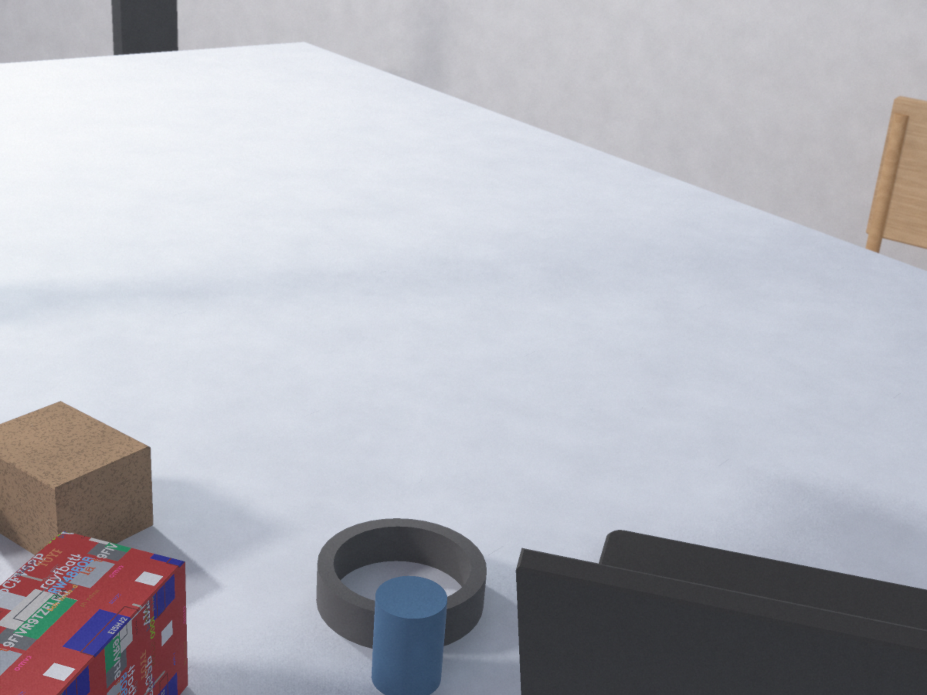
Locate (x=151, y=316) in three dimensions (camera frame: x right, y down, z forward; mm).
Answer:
(-256, -25, 1039)

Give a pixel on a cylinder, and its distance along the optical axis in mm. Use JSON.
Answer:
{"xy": [409, 636], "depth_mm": 616}

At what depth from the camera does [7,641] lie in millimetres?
536

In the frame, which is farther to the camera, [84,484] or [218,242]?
[218,242]

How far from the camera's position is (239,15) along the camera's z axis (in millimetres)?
3659

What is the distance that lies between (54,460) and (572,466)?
339 millimetres

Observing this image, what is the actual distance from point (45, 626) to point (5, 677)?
0.035 m

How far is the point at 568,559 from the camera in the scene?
0.387m

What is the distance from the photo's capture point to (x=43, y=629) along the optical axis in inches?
21.43

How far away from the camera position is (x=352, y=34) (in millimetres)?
3444

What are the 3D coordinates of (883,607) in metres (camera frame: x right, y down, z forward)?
(0.237, 0.147, 0.714)

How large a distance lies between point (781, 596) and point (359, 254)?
61.0 cm

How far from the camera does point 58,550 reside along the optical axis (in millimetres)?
599

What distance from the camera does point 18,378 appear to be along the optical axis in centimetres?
92.1

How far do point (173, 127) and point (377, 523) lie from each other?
0.968m

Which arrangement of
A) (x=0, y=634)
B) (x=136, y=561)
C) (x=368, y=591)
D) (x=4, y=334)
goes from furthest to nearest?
(x=4, y=334) → (x=368, y=591) → (x=136, y=561) → (x=0, y=634)

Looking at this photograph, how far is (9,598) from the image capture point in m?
0.563

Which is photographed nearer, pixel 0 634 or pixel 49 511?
pixel 0 634
